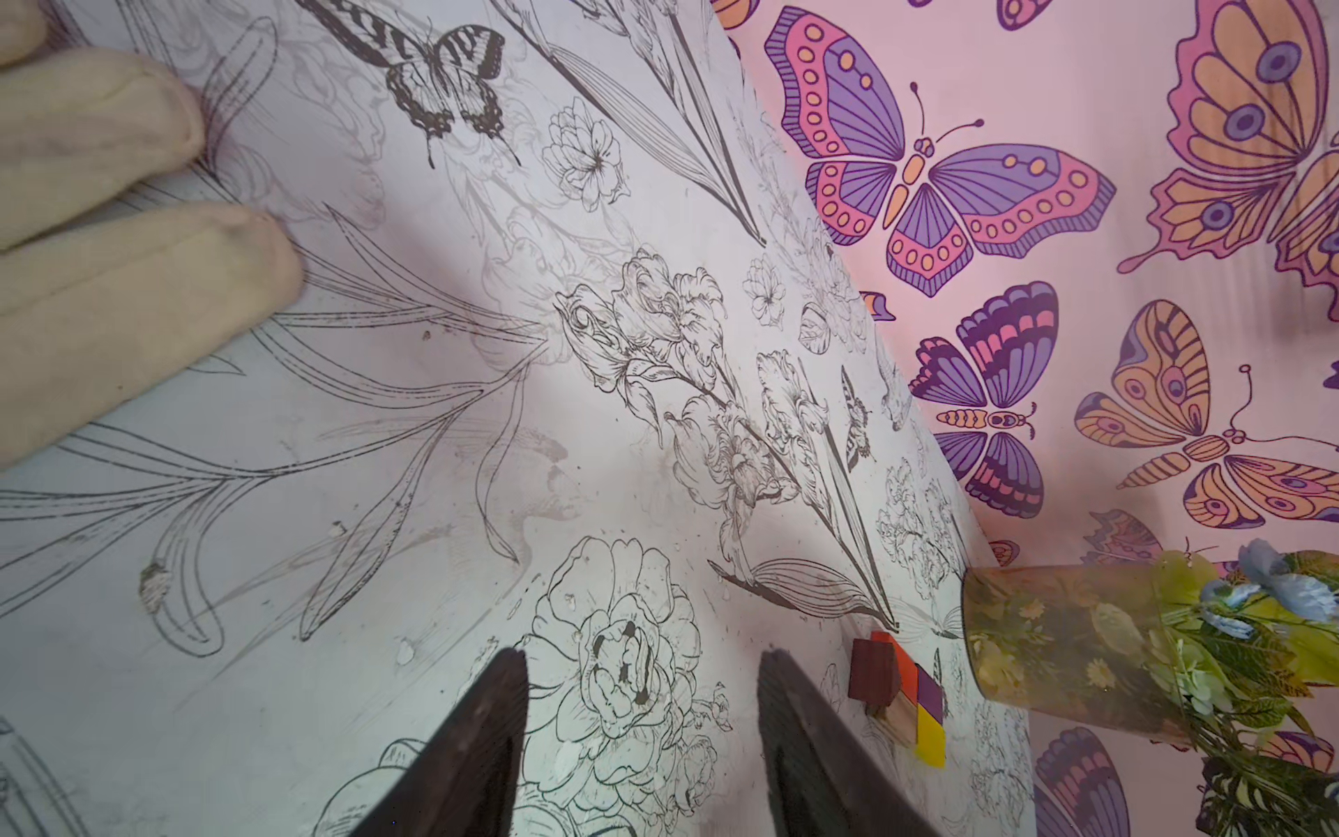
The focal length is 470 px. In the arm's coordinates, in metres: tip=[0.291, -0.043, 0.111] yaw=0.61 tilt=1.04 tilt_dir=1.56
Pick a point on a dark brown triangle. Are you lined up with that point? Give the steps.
Dark brown triangle: at (874, 671)
Spot straight below the gripper: (443, 632)
Error right in the picture ≈ 0.314 m
Error up in the picture ≈ -0.050 m
Picture right, in the arm's axes = (cos(yaw), sin(yaw)) = (cos(0.61), sin(0.61)) = (0.820, 0.573)
Picture up, in the arm's axes = (-sin(yaw), cos(yaw)) = (-0.573, 0.820)
Move = error right × picture right + error up × picture up = 0.314 × (0.820, 0.573) + (-0.050) × (-0.573, 0.820) = (0.286, 0.139) m
New position = tip + move = (0.291, -0.043) + (0.286, 0.139) = (0.577, 0.096) m
Distance to move = √(0.286² + 0.139²) = 0.318 m
Lined up (within 0.02 m)? 0.318 ≥ 0.02, so no
